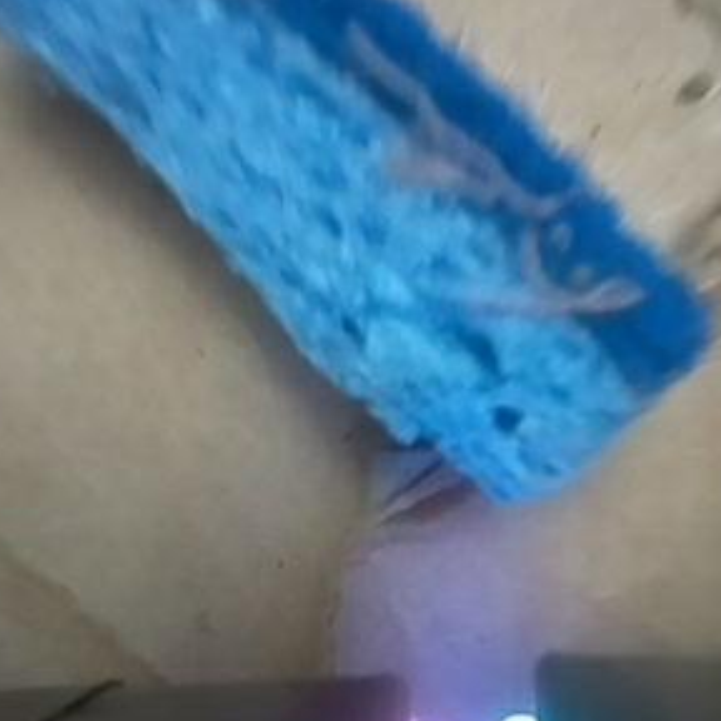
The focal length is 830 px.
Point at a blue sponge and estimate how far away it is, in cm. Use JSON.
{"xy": [444, 264], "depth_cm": 5.5}
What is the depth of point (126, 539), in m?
0.08
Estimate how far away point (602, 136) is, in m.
0.08
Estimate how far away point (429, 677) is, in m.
0.08
